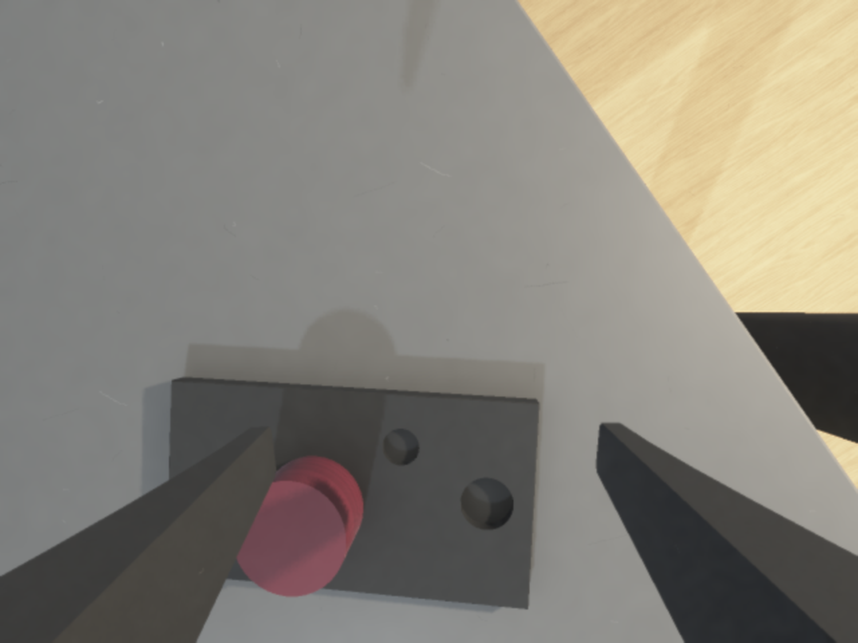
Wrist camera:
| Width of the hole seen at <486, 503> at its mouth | 2cm |
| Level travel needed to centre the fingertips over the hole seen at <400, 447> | 3cm |
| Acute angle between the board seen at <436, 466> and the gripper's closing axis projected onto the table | 4 degrees |
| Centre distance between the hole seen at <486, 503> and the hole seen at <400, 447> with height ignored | 4cm |
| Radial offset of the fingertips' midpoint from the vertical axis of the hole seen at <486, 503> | 4cm |
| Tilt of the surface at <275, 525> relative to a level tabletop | 0 degrees |
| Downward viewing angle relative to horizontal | 85 degrees |
